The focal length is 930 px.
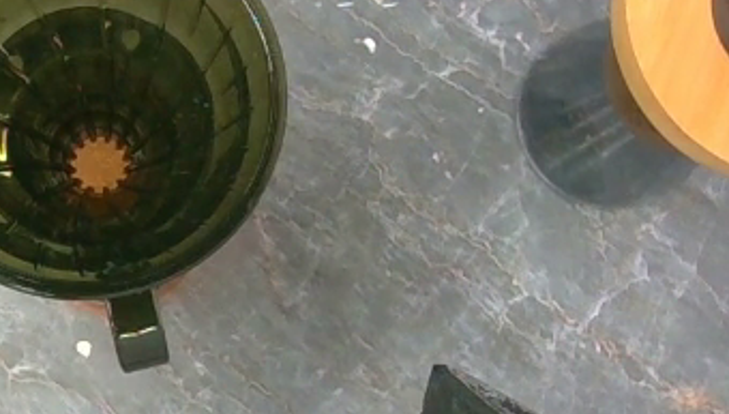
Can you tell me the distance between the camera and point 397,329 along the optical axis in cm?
45.3

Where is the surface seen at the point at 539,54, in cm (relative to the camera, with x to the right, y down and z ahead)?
(8.3, -7.5, 49.4)

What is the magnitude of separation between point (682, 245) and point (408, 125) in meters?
0.15

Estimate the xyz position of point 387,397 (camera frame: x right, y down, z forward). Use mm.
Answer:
(10, 91, 446)

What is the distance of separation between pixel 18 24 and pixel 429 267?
0.26 metres

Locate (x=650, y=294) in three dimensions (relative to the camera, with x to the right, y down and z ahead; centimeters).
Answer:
(13.6, 4.4, 48.4)

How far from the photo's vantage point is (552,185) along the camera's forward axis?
0.48 meters

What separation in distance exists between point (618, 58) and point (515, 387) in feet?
0.58

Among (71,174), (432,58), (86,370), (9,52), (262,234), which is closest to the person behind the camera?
(9,52)

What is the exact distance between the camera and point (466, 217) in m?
0.47

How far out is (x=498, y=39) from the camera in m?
0.49

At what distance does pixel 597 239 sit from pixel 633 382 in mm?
72

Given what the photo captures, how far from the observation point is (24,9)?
10.04 inches

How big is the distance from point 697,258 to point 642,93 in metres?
0.17

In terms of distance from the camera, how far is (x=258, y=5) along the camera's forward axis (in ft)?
0.81

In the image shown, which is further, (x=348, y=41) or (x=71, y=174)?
(x=348, y=41)

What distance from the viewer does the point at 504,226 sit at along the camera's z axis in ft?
1.55

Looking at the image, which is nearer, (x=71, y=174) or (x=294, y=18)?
(x=71, y=174)

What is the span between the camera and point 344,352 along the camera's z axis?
445 mm

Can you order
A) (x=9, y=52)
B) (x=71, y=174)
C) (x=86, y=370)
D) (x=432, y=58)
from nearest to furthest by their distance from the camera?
(x=9, y=52) < (x=71, y=174) < (x=86, y=370) < (x=432, y=58)

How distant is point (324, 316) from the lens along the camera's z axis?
1.463ft

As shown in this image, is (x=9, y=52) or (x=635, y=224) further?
(x=635, y=224)

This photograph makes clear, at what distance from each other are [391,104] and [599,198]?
0.11 metres
